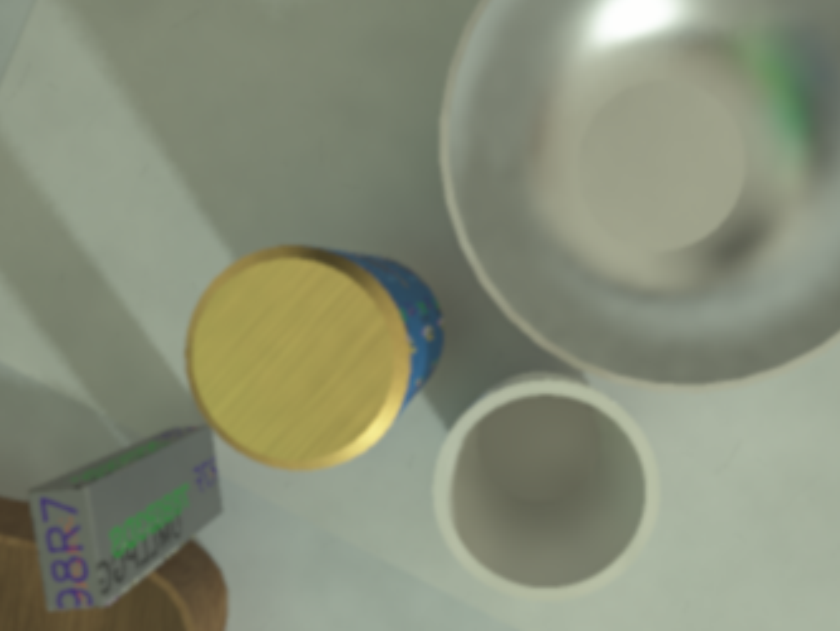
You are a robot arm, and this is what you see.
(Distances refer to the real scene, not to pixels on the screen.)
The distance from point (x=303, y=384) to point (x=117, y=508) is 9 cm.
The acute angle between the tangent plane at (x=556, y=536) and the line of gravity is 5 degrees.
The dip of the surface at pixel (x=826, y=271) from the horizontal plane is 58 degrees.
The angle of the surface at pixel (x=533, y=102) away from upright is 49 degrees.
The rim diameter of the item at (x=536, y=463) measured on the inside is 7 cm.
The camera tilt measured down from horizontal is 83 degrees.
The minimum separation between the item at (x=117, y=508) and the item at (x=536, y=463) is 11 cm.
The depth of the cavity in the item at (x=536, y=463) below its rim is 8 cm.
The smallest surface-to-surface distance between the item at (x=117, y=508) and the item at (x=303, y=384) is 5 cm.
